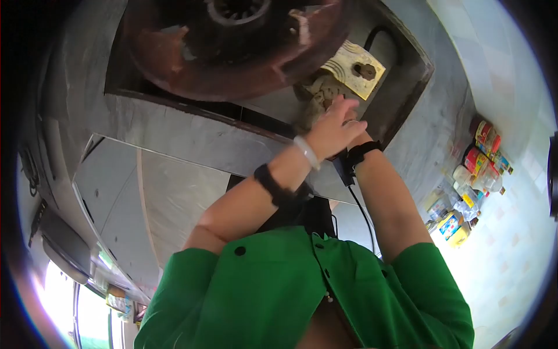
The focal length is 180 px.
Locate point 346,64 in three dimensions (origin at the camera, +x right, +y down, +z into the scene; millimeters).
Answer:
(113, -228, 299)

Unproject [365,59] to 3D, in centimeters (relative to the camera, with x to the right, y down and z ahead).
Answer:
(16.0, -24.7, 29.4)

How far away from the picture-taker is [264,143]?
0.34 m

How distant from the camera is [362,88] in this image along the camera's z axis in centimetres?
33.5

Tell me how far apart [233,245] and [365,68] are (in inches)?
14.94

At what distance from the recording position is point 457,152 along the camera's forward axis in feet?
1.75

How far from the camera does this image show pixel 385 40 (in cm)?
38.2

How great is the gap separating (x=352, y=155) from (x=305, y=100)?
0.623ft

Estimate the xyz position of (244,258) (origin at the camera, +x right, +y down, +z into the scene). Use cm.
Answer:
(-4.9, 8.7, 17.2)

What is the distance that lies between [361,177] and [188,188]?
55.22 inches

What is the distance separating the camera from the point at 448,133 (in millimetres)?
434

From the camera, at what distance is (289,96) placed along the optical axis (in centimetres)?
47.0

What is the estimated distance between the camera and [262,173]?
273 millimetres

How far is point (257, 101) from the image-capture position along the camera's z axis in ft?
1.51

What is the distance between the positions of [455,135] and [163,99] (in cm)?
90.1

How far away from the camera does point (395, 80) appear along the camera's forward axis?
1.324ft
